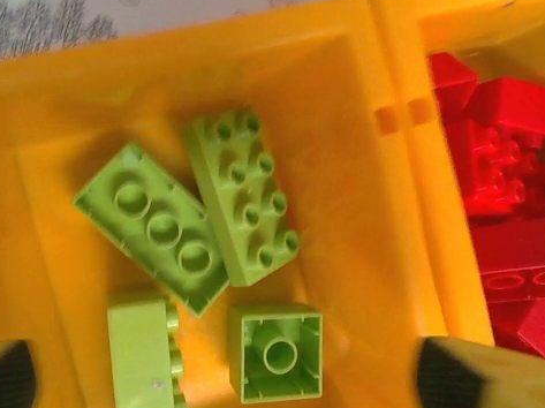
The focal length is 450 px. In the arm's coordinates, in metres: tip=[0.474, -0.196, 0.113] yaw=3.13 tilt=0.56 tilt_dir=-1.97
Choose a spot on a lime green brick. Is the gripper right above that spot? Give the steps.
Lime green brick: pixel (141, 316)
Where the gripper would land: (178, 303)
Error right in the picture ≈ -0.013 m
Error up in the picture ≈ -0.002 m
Picture right, in the arm's axes = (cos(yaw), sin(yaw)) = (cos(3.13), sin(3.13)) = (-1.000, 0.012)
Picture up, in the arm's axes = (-sin(yaw), cos(yaw)) = (-0.012, -1.000)
Move = error right × picture right + error up × picture up = -0.013 × (-1.000, 0.012) + (-0.002) × (-0.012, -1.000) = (0.013, 0.002) m
Goal = tip + move = (0.474, -0.196) + (0.013, 0.002) = (0.487, -0.194) m
Length of the move = √(0.013² + 0.002²) = 0.013 m
Lined up (within 0.02 m)? 0.013 < 0.02, so yes
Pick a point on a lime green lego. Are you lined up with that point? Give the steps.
Lime green lego: pixel (243, 199)
Where the gripper would land: (178, 303)
Error right in the picture ≈ 0.024 m
Error up in the picture ≈ 0.037 m
Picture right, in the arm's axes = (cos(yaw), sin(yaw)) = (cos(3.13), sin(3.13)) = (-1.000, 0.012)
Picture up, in the arm's axes = (-sin(yaw), cos(yaw)) = (-0.012, -1.000)
Move = error right × picture right + error up × picture up = 0.024 × (-1.000, 0.012) + 0.037 × (-0.012, -1.000) = (-0.024, -0.037) m
Goal = tip + move = (0.474, -0.196) + (-0.024, -0.037) = (0.450, -0.233) m
Length of the move = √((-0.024)² + (-0.037)²) = 0.044 m
Lined up (within 0.02 m)? 0.044 ≥ 0.02, so no
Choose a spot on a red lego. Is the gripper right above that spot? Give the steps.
Red lego: pixel (454, 80)
Where the gripper would land: (178, 303)
Error right in the picture ≈ 0.103 m
Error up in the picture ≈ 0.081 m
Picture right, in the arm's axes = (cos(yaw), sin(yaw)) = (cos(3.13), sin(3.13)) = (-1.000, 0.012)
Picture up, in the arm's axes = (-sin(yaw), cos(yaw)) = (-0.012, -1.000)
Move = error right × picture right + error up × picture up = 0.103 × (-1.000, 0.012) + 0.081 × (-0.012, -1.000) = (-0.104, -0.080) m
Goal = tip + move = (0.474, -0.196) + (-0.104, -0.080) = (0.370, -0.276) m
Length of the move = √((-0.104)² + (-0.080)²) = 0.131 m
Lined up (within 0.02 m)? 0.131 ≥ 0.02, so no
